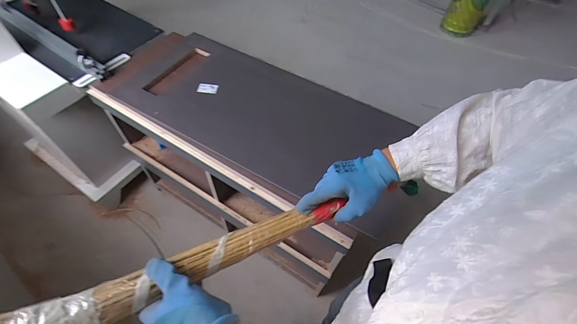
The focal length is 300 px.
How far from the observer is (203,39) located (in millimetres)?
1166

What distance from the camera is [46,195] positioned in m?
1.575

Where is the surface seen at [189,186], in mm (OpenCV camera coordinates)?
(-401, 98, 1197)

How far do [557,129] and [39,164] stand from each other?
6.976 ft

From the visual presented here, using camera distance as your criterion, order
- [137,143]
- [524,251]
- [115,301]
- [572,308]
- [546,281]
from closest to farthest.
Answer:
[572,308] → [546,281] → [524,251] → [115,301] → [137,143]

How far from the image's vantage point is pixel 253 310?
4.418 feet

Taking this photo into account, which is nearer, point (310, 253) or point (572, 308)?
point (572, 308)

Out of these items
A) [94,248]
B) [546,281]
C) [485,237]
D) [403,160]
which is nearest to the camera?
[546,281]

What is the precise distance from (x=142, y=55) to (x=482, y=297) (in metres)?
1.298

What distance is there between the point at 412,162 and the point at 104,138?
1.454 meters

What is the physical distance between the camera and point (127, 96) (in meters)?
1.010

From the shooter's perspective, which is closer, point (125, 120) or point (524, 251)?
point (524, 251)

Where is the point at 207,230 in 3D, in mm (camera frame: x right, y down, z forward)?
(-408, 342, 1491)

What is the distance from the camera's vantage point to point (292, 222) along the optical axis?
0.462 meters

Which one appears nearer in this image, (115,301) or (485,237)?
(485,237)

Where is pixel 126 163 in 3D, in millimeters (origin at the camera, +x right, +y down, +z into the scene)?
(-839, 7, 1536)

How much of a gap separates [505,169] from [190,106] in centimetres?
96.4

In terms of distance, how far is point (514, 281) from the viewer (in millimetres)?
202

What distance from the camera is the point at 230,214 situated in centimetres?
114.3

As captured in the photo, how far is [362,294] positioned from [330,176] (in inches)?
7.36

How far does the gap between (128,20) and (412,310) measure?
1548 mm

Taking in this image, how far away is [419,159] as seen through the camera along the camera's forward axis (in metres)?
0.453

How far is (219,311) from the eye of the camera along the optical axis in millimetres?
351
